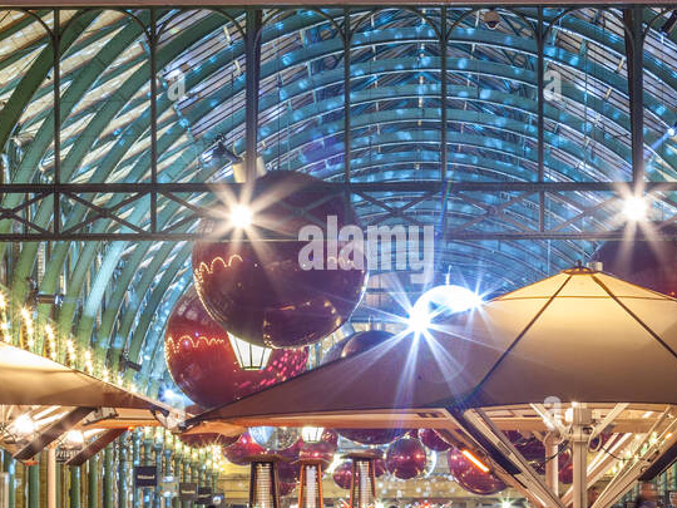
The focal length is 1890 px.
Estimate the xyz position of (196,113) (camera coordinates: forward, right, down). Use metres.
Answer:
(37.39, -2.80, -2.76)

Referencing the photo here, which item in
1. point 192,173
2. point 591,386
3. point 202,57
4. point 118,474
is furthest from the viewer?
point 118,474

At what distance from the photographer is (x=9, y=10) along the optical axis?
29.1 meters

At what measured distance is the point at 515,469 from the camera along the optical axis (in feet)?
53.0

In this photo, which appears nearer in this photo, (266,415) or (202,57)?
(266,415)

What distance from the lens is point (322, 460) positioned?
22.6 m

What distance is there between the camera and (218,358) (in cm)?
2054

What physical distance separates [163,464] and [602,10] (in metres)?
33.2

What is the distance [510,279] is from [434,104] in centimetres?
2471

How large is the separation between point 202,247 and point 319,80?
858 inches

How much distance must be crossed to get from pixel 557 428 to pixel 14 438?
617 centimetres

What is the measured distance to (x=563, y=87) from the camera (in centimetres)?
4190

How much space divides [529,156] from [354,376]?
3257 cm

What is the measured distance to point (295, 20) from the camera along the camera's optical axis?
32.1 m

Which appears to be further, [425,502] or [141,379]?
[425,502]

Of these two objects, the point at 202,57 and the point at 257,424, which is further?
the point at 202,57

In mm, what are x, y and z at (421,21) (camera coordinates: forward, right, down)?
(36813, 1617, -4490)

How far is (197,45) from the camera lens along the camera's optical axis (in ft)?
113

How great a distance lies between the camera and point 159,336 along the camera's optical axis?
54535 millimetres

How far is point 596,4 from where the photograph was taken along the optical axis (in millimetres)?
27329

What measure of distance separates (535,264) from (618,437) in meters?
46.8

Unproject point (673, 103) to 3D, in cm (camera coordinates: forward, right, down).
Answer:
(3720, 659, -295)

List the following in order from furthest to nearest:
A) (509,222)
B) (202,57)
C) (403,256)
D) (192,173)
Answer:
1. (509,222)
2. (192,173)
3. (202,57)
4. (403,256)
